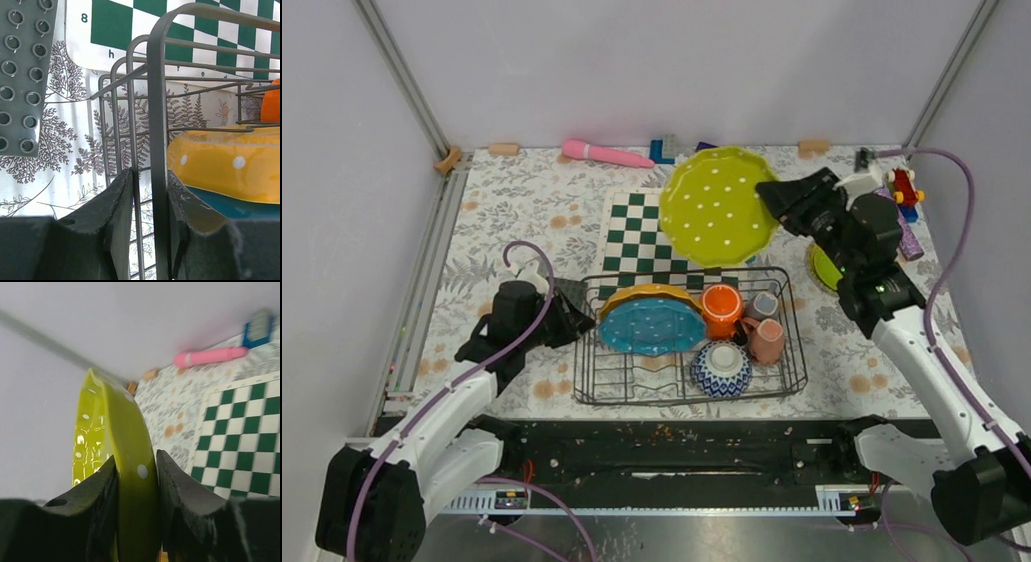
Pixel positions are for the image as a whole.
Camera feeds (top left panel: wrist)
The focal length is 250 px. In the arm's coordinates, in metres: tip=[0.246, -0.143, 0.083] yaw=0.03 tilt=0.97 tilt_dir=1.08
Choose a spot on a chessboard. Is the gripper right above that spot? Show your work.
Chessboard: pixel (207, 29)
Going straight down, the gripper lands at: (96, 158)
Gap right in the picture ≈ 0.126 m
Gap up in the picture ≈ 0.131 m
Picture right, in the arm's axes = (cos(yaw), sin(yaw)) = (cos(0.03), sin(0.03)) = (1.000, 0.030)
Picture up, in the arm's axes = (-sin(yaw), cos(yaw)) = (-0.030, 1.000)
Move = gap right · picture right + gap up · picture up = 0.126 · (1.000, 0.030) + 0.131 · (-0.030, 1.000) = (0.122, 0.135) m
Target = tip + move = (0.246, -0.143) + (0.122, 0.135) = (0.368, -0.008) m
Length of the move = √(0.122² + 0.135²) = 0.182 m
Lined up (within 0.02 m)? 0.182 ≥ 0.02, so no
